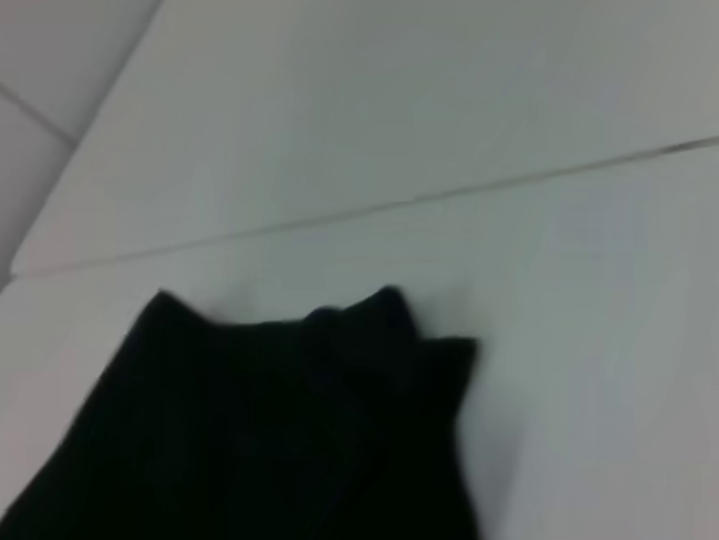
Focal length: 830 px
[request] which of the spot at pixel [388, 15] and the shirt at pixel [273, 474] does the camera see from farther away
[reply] The more distant is the spot at pixel [388, 15].
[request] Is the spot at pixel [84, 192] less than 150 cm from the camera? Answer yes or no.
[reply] yes
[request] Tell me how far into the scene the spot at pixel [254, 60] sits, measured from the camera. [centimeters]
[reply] About 78.2 cm.
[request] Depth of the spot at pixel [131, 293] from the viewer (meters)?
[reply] That's 0.671 m.
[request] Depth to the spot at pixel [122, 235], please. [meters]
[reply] Looks like 0.745 m.
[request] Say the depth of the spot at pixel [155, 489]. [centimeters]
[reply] Estimated at 47.8 cm.
